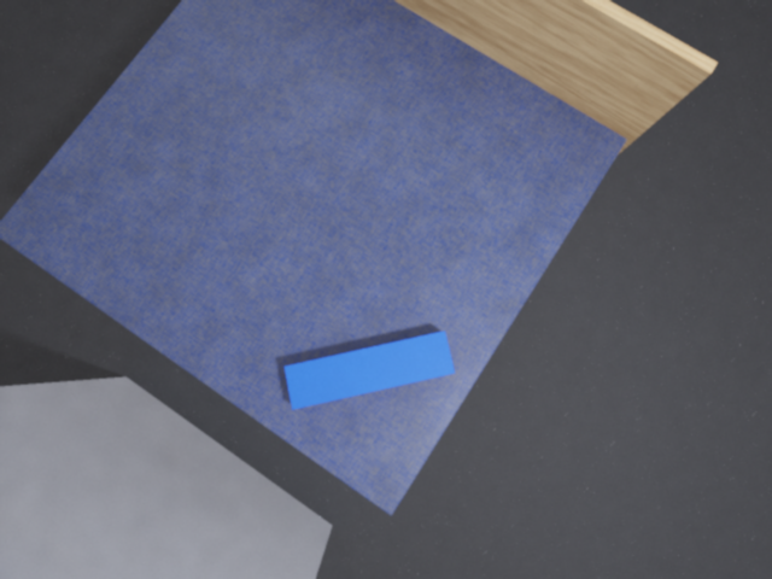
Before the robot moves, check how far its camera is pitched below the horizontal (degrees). 81
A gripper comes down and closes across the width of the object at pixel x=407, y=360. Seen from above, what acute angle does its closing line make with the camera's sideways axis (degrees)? 78
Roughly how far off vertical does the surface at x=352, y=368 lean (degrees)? 90
